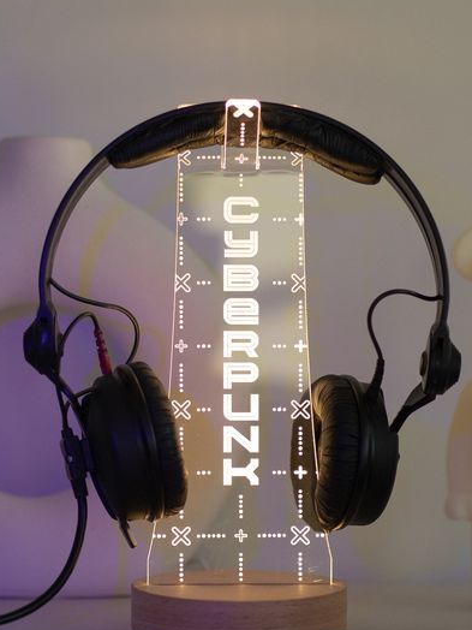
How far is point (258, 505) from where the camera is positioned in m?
0.83

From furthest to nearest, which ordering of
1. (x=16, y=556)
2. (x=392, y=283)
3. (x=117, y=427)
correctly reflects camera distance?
(x=392, y=283) → (x=16, y=556) → (x=117, y=427)

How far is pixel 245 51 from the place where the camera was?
1.14 metres

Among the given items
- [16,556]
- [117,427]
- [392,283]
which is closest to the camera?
[117,427]

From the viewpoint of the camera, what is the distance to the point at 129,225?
1009 millimetres

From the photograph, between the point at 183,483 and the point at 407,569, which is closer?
the point at 183,483

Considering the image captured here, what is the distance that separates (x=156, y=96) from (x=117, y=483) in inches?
19.4

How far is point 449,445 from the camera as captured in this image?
96 cm

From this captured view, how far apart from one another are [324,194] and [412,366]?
0.58 feet

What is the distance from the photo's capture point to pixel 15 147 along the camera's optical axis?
40.0 inches

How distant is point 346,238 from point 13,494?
37cm

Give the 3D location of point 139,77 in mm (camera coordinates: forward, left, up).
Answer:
(1133, 88, 216)

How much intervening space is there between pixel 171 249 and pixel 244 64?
23 cm

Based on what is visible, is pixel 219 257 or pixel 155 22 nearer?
pixel 219 257

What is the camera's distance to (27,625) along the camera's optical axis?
85 centimetres

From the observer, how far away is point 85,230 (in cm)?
100

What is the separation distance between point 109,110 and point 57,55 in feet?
0.22

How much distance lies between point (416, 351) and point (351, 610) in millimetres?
281

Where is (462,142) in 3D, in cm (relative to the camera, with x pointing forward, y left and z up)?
(115, -21, 16)

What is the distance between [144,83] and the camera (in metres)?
1.13

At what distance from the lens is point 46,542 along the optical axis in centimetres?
95

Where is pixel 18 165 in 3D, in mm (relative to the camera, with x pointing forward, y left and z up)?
(1009, 177, 121)
